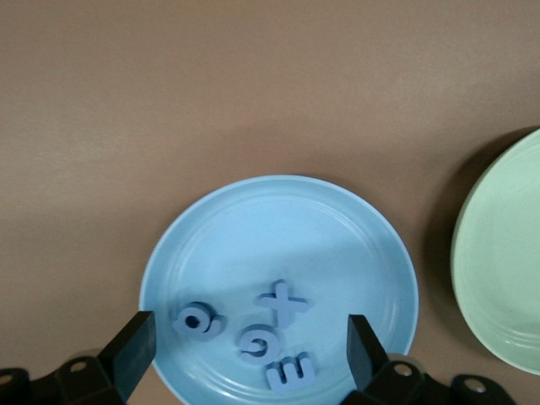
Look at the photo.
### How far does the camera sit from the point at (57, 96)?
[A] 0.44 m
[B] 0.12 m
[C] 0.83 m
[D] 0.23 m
[D]

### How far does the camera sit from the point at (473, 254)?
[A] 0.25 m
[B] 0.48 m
[A]

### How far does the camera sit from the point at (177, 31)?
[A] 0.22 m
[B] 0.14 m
[A]

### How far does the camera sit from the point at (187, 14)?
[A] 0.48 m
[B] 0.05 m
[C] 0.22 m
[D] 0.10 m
[C]

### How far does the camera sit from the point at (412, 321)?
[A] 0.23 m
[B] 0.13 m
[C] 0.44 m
[A]

